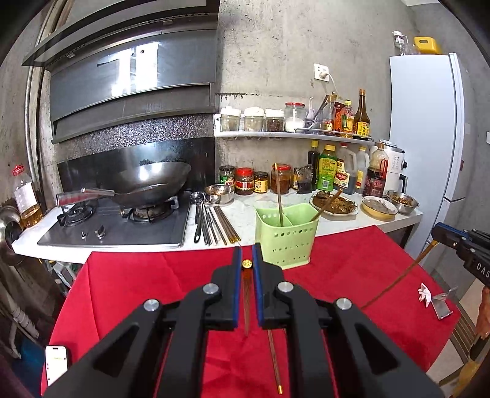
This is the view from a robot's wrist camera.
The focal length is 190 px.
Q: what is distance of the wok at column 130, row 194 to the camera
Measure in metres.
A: Depth: 0.473 m.
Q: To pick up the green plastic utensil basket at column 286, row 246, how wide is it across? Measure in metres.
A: The green plastic utensil basket at column 286, row 246: about 0.140 m.
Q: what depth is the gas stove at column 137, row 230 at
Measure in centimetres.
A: About 56.3 cm from the camera.
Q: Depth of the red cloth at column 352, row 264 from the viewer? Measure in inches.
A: Roughly 17.1 in from the viewpoint.
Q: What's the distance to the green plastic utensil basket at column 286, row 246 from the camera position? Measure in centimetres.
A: 40.8 cm from the camera.
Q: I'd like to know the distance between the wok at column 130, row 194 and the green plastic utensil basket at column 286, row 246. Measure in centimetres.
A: The distance is about 44.7 cm.
